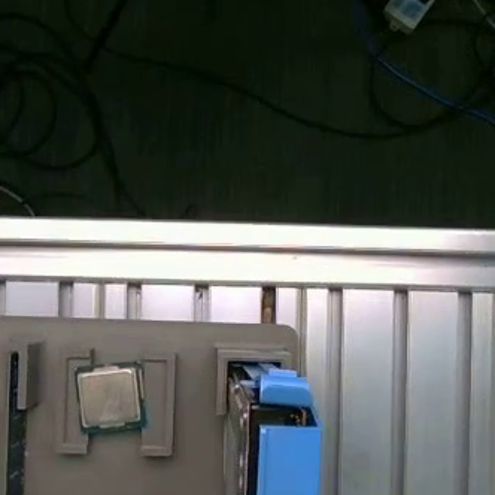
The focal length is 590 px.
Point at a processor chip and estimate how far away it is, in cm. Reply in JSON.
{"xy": [109, 389], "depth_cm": 32.8}
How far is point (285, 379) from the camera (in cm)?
19.9
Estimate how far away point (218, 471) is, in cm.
34.1
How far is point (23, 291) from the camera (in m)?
0.35
